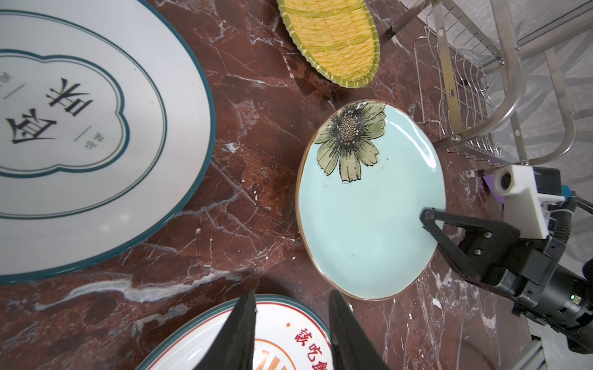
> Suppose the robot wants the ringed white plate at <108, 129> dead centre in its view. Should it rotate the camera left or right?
left
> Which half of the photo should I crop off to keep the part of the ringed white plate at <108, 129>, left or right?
right
